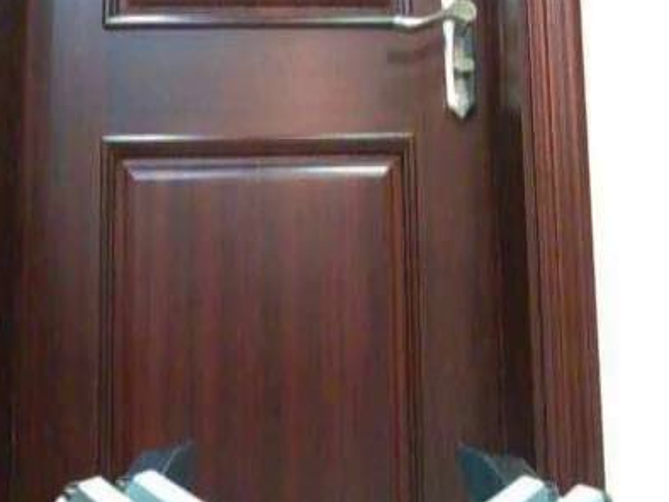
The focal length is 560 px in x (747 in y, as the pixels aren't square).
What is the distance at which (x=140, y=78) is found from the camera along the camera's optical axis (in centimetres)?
77.7

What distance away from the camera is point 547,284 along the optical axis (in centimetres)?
70.7

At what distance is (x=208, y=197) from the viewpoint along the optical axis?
77.6 centimetres

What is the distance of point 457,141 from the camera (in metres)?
0.82

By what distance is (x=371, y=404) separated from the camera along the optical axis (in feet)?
2.56

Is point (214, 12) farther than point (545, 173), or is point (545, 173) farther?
point (214, 12)

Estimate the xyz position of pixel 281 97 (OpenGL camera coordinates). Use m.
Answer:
(-0.078, 0.167, -0.799)

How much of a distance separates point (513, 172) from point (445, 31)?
0.628 ft

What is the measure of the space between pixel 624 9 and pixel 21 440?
919mm

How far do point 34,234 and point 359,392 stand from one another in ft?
1.59

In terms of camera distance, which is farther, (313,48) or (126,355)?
(313,48)

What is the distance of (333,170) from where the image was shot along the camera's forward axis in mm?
801

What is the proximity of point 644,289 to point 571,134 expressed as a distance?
0.579 ft

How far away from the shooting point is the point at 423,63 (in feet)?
2.73

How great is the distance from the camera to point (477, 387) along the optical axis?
79.4cm

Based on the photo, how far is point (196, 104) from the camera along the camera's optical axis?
0.78m

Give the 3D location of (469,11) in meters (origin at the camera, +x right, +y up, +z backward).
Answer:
(0.196, 0.263, -0.824)

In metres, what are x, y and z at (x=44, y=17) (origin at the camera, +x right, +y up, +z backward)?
(-0.416, 0.252, -0.767)

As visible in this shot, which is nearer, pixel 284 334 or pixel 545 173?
pixel 545 173

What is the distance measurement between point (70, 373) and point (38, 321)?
0.231 ft

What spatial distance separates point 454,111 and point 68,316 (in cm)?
59.4
